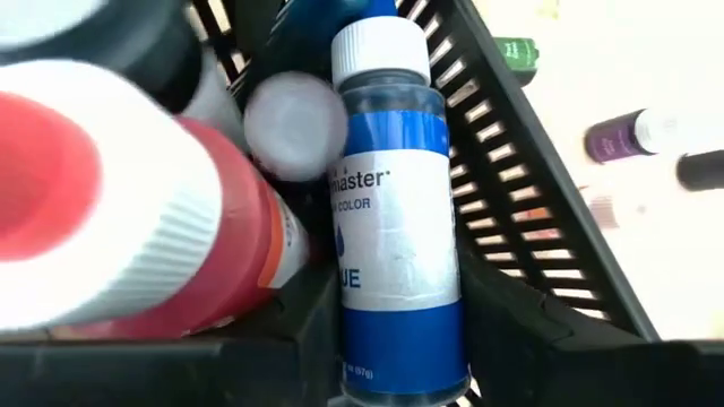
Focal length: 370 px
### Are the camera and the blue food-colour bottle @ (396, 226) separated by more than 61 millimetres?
Yes

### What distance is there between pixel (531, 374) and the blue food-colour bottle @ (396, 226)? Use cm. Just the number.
3.9

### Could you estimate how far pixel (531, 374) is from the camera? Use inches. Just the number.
2.5

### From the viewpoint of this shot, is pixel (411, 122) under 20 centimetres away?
Yes

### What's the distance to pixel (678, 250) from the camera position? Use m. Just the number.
0.168

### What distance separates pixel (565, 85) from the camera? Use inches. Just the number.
6.4

